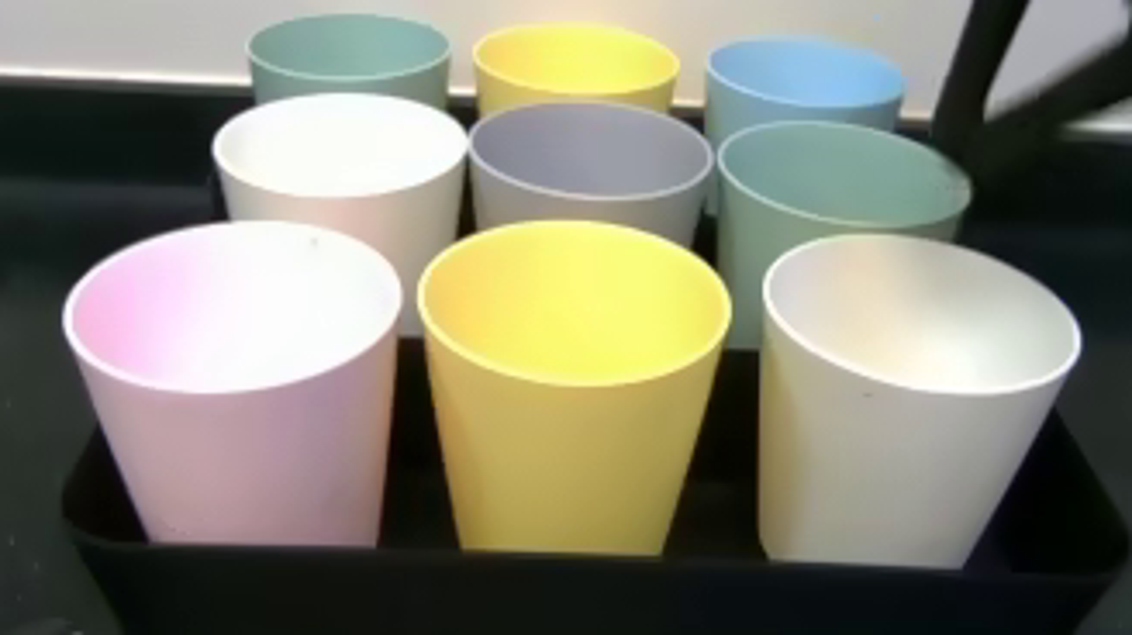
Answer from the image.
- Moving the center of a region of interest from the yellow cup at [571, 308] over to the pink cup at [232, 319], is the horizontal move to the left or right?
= left
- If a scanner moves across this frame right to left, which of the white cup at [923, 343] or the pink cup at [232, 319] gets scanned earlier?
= the white cup
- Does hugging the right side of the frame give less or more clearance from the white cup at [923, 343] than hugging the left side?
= less
